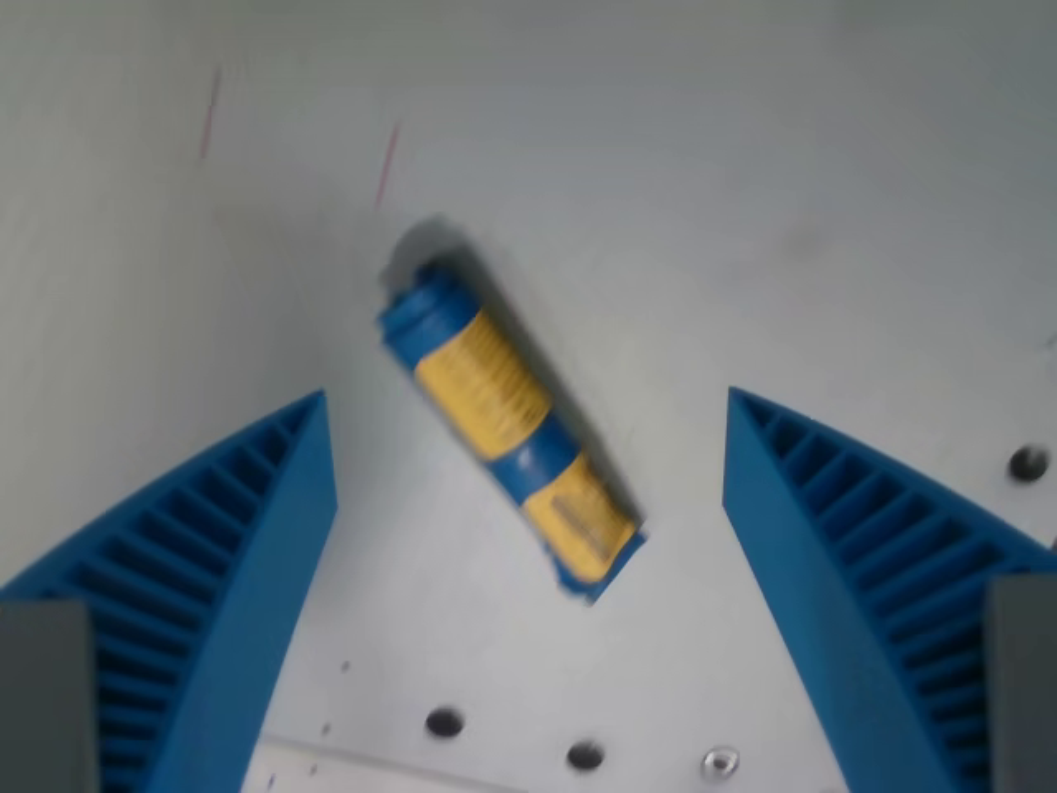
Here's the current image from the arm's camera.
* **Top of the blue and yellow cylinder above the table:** 3 centimeters
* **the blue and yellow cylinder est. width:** 4 centimeters
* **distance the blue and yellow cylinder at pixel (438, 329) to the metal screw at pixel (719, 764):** 27 centimeters
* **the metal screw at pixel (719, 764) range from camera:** 49 centimeters
